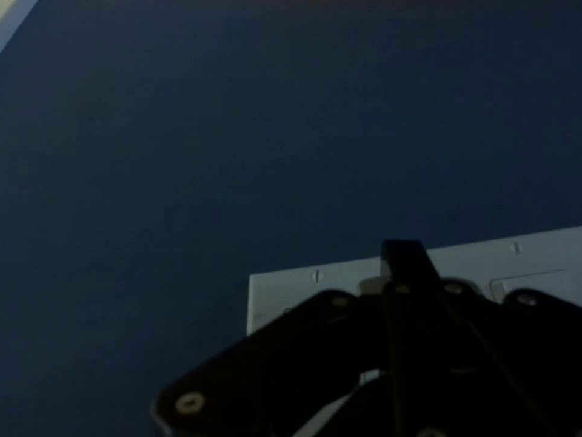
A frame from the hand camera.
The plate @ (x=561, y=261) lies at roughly 0.191m from the camera.
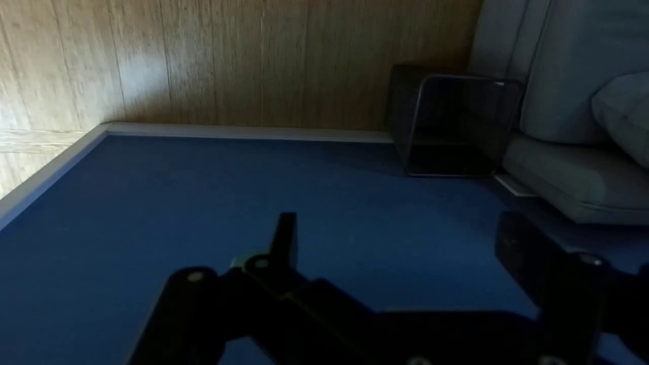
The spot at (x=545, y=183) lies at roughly 0.858m from the camera.
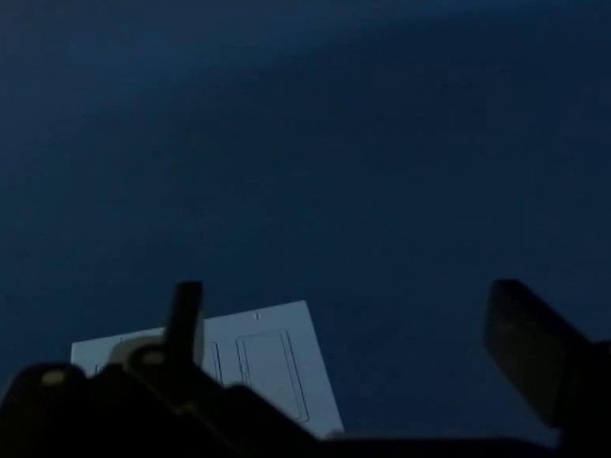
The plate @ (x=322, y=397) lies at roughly 0.343m from the camera.
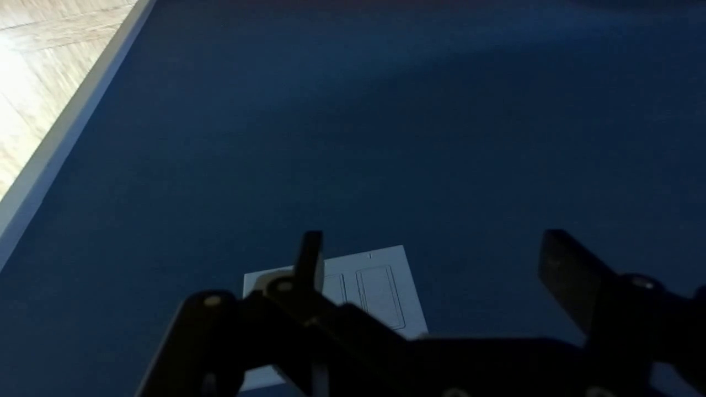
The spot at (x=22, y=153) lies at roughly 1.494m from the camera.
